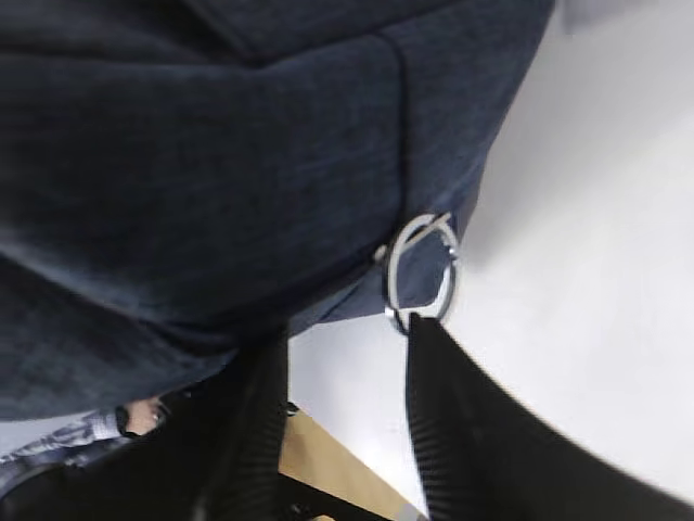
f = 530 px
deeper of the spot at pixel 461,432 and the spot at pixel 334,341 = the spot at pixel 334,341
distance from camera to the spot at pixel 643,207 = 16.4 centimetres
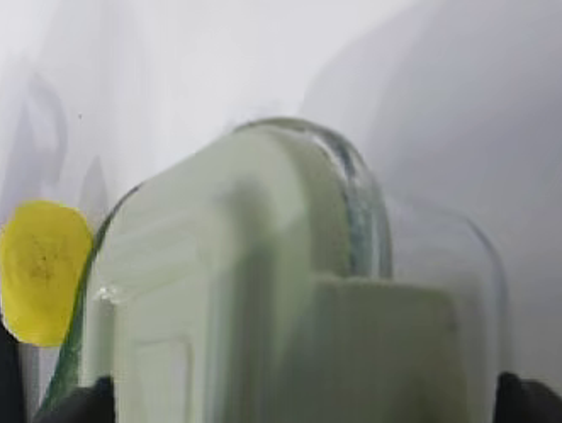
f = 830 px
deeper of the spot at pixel 170,230 and the spot at pixel 357,189 = the spot at pixel 170,230
distance from camera to the spot at pixel 56,177 = 47.4 centimetres
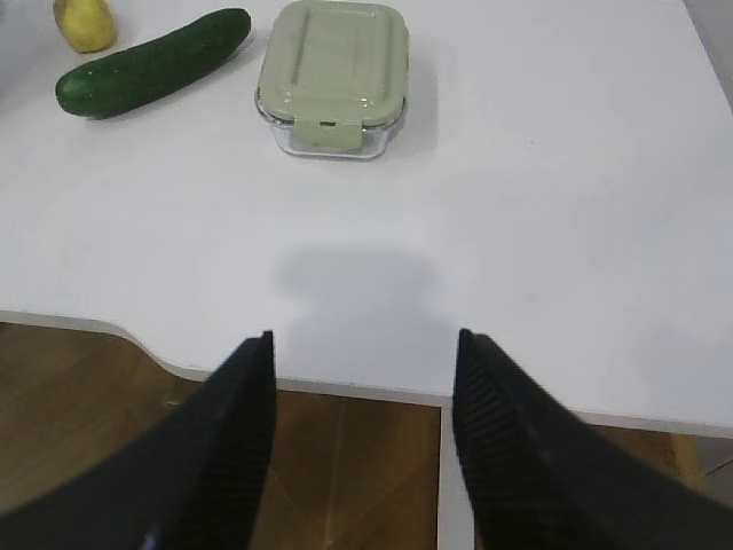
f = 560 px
deeper of the spot at pixel 521,288 and the spot at pixel 425,155 = the spot at pixel 425,155
distance from camera to the spot at pixel 197,494 = 6.9 centimetres
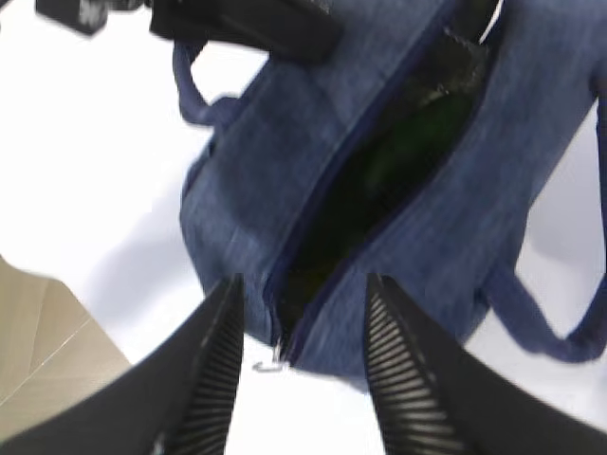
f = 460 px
deeper of the spot at pixel 90,141 and the spot at pixel 261,81 = the spot at pixel 90,141
distance from camera to the spot at pixel 183,362 = 7.9 centimetres
